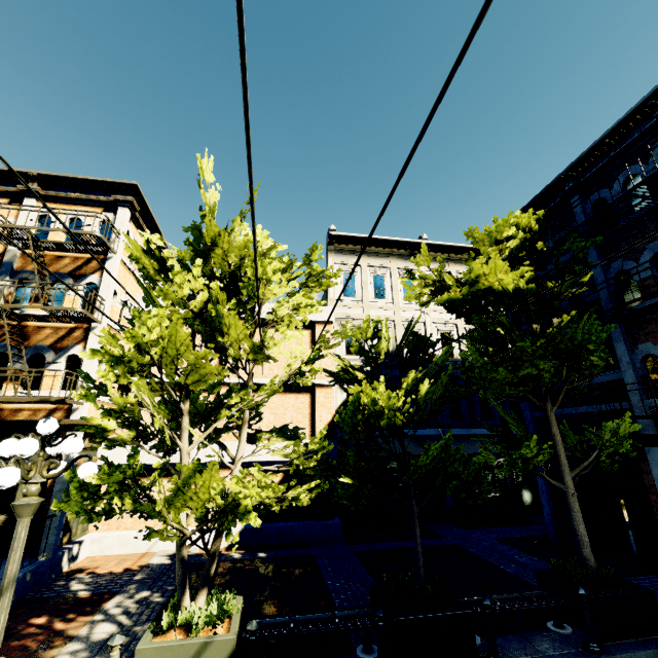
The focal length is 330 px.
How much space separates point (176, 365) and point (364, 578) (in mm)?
7310

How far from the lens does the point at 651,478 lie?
8562mm

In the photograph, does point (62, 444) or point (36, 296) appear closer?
point (62, 444)

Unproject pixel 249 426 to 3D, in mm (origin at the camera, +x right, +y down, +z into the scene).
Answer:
(-1775, 2164, 7328)

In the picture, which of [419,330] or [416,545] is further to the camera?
[419,330]

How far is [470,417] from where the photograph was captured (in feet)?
51.1

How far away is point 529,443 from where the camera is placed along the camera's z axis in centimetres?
613

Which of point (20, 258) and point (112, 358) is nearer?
point (112, 358)

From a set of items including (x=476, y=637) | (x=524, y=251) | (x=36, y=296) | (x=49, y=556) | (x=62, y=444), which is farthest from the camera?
(x=36, y=296)

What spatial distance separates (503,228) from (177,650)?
28.6 feet

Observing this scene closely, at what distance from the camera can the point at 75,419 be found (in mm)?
9469

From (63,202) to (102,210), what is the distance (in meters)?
1.29

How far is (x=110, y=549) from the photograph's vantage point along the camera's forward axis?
34.4ft

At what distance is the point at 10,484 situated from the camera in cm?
397

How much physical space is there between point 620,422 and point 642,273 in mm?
4763

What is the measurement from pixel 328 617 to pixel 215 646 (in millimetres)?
1912

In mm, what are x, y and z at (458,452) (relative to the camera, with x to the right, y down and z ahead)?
(2182, 2095, 5562)

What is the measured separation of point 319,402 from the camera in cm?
1348

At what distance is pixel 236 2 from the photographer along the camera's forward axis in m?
1.26

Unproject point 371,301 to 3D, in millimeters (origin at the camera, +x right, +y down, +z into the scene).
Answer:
(2170, -1386, 16734)

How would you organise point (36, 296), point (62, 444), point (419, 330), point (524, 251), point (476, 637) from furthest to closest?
point (419, 330) → point (36, 296) → point (524, 251) → point (476, 637) → point (62, 444)

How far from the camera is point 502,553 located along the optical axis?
998 centimetres

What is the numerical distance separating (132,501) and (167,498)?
51 cm
